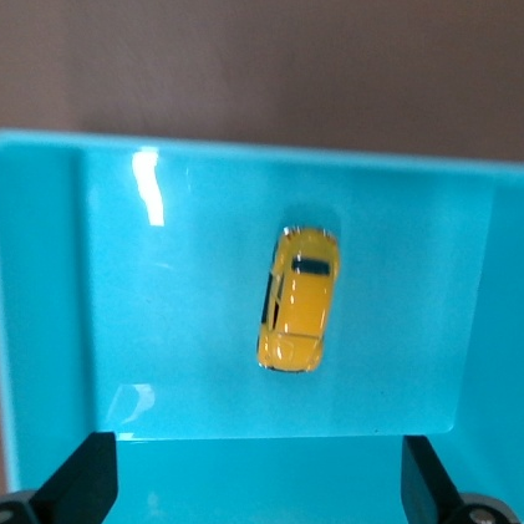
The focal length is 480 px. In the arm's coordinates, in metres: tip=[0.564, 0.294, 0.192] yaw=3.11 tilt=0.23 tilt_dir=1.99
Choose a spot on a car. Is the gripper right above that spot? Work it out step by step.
Car: at (298, 298)
Where the gripper would land: (250, 291)
Gap right in the image: about 0.027 m
Gap up in the image: about 0.006 m
Image right, in the arm's axes = (cos(yaw), sin(yaw)) = (cos(3.11), sin(3.11)) = (-1.000, 0.032)
Image up, in the arm's axes = (-sin(yaw), cos(yaw)) = (-0.032, -1.000)
Move = gap right * image right + gap up * image up = 0.027 * (-1.000, 0.032) + 0.006 * (-0.032, -1.000) = (-0.027, -0.005) m
New position = tip + move = (0.564, 0.294) + (-0.027, -0.005) = (0.537, 0.289) m
Length of the move = sqrt((-0.027)^2 + (-0.005)^2) = 0.027 m
Lined up (within 0.02 m)? 0.027 >= 0.02, so no
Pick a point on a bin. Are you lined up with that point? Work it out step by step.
Bin: at (34, 331)
Where the gripper would land: (250, 291)
Gap right in the image: about -0.110 m
Gap up in the image: about 0.005 m (measured parallel to the ground, though from here the point appears below the landing spot)
Image right, in the arm's axes = (cos(yaw), sin(yaw)) = (cos(3.11), sin(3.11)) = (-1.000, 0.032)
Image up, in the arm's axes = (-sin(yaw), cos(yaw)) = (-0.032, -1.000)
Move = gap right * image right + gap up * image up = -0.110 * (-1.000, 0.032) + 0.005 * (-0.032, -1.000) = (0.110, -0.009) m
New position = tip + move = (0.564, 0.294) + (0.110, -0.009) = (0.674, 0.285) m
Length of the move = sqrt(0.110^2 + (-0.009)^2) = 0.110 m
Lined up (within 0.02 m)? 0.110 >= 0.02, so no
